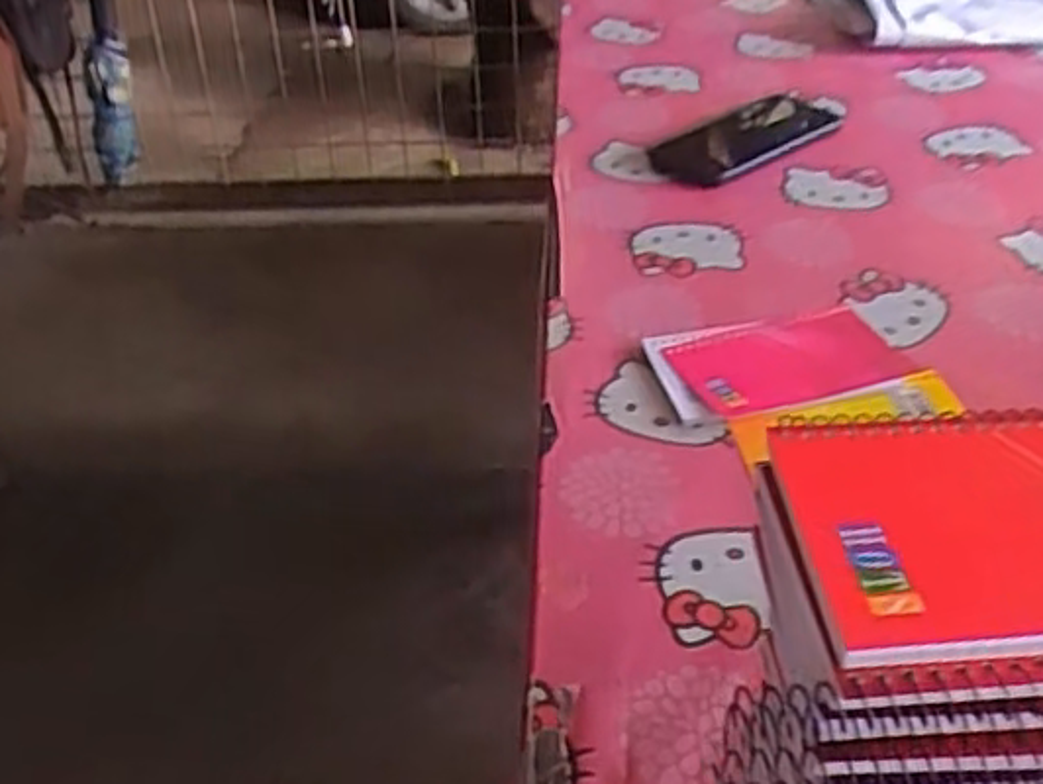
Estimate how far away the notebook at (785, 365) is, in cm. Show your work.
Edges: (669, 401), (902, 353)
Physical size across the view ≈ 13.9 cm
Size in pixels = √((902 − 669)² + (401 − 353)²) = 238 px
Focal length ≈ 1090 px
Depth = focal length × physical size ÷ size in pixels = 1090 × 13.9 ÷ 238 = 63.7 cm
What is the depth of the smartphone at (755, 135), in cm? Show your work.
Edges: (664, 177), (827, 107)
Physical size across the view ≈ 14.3 cm
Size in pixels = √((827 − 664)² + (177 − 107)²) = 177 px
Depth = focal length × physical size ÷ size in pixels = 1090 × 14.3 ÷ 177 = 88.1 cm
